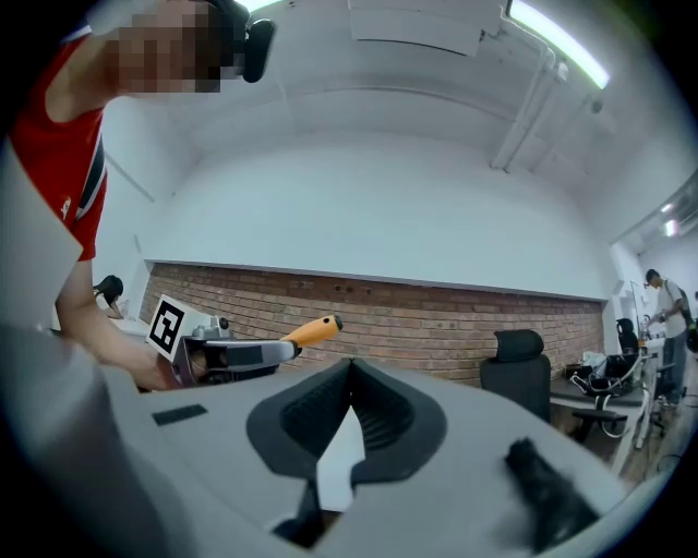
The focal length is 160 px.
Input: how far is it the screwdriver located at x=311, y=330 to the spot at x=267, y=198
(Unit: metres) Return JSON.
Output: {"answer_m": 1.339}
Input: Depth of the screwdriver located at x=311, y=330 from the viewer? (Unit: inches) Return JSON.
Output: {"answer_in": 7.4}
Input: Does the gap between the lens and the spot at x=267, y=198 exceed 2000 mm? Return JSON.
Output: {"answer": false}
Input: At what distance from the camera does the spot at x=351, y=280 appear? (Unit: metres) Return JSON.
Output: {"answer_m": 1.044}
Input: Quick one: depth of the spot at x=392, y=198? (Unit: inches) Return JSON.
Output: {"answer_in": 42.5}
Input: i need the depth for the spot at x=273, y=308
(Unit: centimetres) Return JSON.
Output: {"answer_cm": 101.3}
